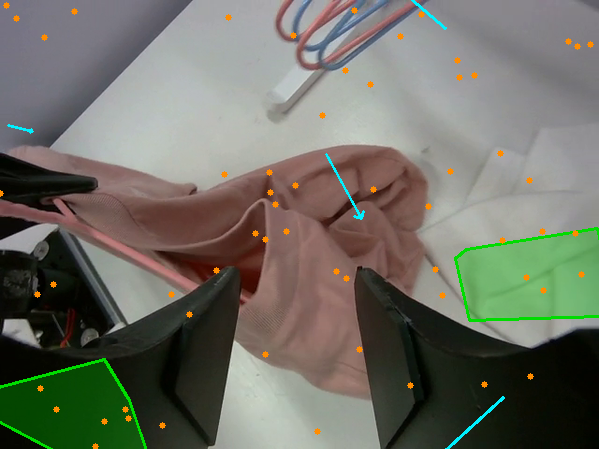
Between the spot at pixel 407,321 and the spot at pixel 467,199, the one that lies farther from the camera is the spot at pixel 467,199.
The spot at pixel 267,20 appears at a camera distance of 56.7 centimetres.
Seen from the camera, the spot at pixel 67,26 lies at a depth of 56.0 centimetres.
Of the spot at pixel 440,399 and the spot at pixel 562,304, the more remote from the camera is the spot at pixel 562,304.
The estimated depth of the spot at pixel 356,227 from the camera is 39.8 centimetres.
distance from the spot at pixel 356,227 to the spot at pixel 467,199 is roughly 13.4 centimetres
